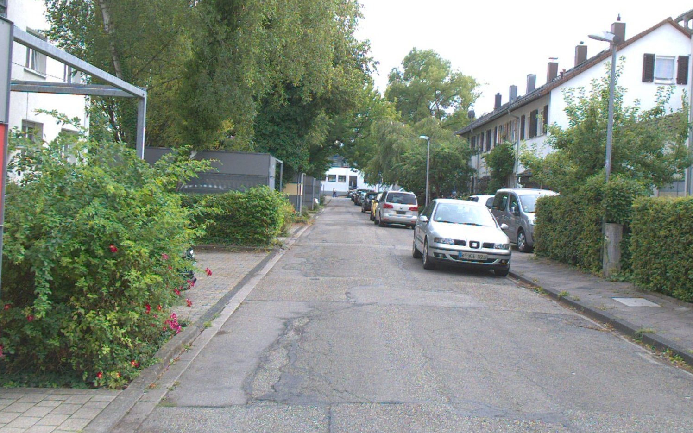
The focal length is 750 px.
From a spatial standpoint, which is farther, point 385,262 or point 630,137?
point 630,137

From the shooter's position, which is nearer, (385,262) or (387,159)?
(385,262)

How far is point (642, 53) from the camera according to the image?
1281 inches

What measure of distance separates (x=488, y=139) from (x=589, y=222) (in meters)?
32.1

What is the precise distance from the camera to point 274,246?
18628mm

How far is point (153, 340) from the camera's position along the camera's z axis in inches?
288

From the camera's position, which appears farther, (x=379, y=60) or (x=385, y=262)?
(x=379, y=60)

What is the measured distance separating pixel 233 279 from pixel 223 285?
0.79 metres

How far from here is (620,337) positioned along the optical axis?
879cm

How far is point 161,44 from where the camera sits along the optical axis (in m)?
20.2

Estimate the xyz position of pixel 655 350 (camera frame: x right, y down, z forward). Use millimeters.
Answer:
(3370, 1392, 8128)

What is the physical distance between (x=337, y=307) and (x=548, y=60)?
4002 centimetres

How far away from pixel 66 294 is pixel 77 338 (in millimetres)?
337

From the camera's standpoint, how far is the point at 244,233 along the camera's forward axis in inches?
720

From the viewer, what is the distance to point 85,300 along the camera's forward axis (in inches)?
233

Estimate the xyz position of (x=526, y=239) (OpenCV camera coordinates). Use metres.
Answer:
(5.09, 0.61, 21.02)

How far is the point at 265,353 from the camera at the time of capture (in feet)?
24.0

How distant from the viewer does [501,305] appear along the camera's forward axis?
10.7 m

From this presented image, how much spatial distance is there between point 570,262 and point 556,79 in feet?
79.6

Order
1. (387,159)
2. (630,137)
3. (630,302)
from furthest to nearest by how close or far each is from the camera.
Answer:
1. (387,159)
2. (630,137)
3. (630,302)

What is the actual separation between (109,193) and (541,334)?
199 inches

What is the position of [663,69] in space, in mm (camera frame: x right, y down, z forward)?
(14104, -6246, 32698)

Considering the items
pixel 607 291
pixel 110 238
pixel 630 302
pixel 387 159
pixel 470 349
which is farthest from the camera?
pixel 387 159
